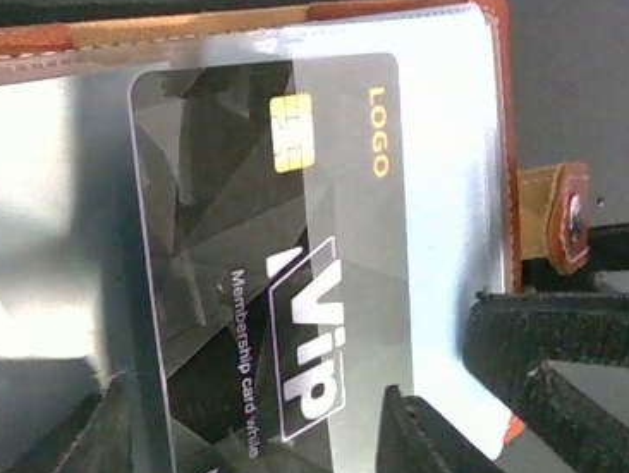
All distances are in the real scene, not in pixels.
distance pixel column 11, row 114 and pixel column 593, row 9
About 16.3 centimetres.
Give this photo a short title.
VIP card in a clear sleeve
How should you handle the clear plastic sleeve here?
Grip it gently by its edge so the thin plastic doesn't crease or tear.
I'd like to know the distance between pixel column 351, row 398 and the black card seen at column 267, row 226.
About 3.7 centimetres.
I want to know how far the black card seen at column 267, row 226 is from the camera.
About 10.1 centimetres.
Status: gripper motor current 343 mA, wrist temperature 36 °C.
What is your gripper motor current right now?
My gripper motor current is 343 mA.
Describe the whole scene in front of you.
A dark membership card with a gold chip and white lettering sits in a clear plastic sleeve, turned sideways. The sleeve is in a holder with brown, stitched edging and a strap with a metal snap on the right. Dark gripper fingers reach in from the lower part of the view, over a grey background.
